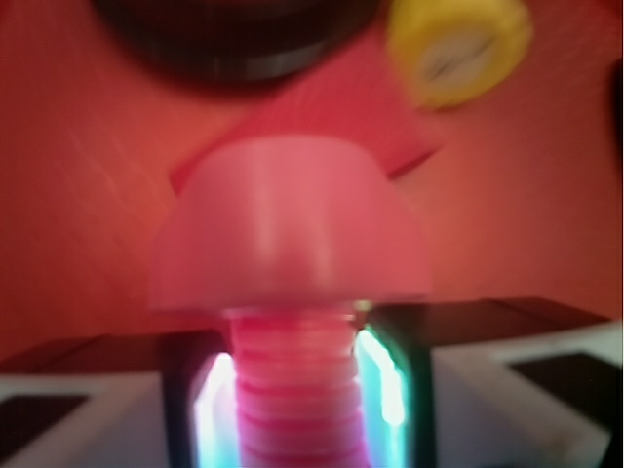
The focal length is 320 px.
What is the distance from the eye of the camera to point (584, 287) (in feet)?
0.345

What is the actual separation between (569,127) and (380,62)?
83mm

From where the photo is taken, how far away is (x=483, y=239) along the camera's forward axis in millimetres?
101

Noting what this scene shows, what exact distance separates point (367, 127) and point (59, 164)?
0.086 m

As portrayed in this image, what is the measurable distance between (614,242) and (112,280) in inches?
6.78

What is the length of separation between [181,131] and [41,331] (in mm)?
69

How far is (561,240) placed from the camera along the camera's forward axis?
10.5 cm

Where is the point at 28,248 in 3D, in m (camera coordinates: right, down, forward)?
(-0.076, 0.003, 0.086)

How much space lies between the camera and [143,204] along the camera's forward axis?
0.090m

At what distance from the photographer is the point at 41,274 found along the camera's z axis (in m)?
0.086

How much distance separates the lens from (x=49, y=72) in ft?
0.290

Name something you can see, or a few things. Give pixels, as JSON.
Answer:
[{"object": "bolt", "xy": [292, 293]}]

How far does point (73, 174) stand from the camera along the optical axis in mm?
88

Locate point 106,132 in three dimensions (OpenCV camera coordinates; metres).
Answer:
(-0.055, -0.031, 0.090)

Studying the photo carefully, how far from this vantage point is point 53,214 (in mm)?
87
